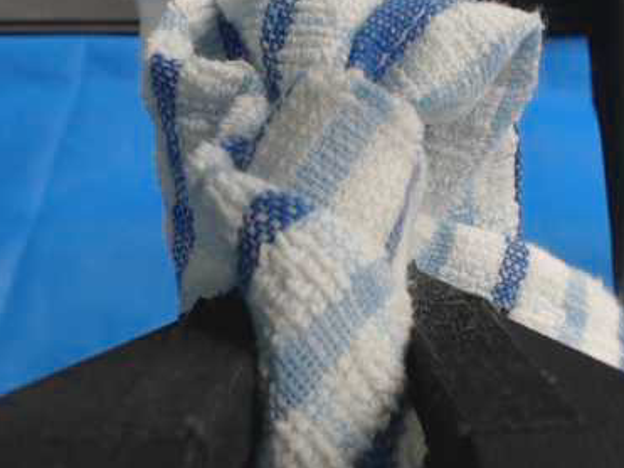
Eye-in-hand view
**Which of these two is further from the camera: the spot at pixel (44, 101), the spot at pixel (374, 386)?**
the spot at pixel (44, 101)

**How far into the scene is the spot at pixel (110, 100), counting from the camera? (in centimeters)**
65.2 cm

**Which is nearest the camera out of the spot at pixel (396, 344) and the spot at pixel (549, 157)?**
the spot at pixel (396, 344)

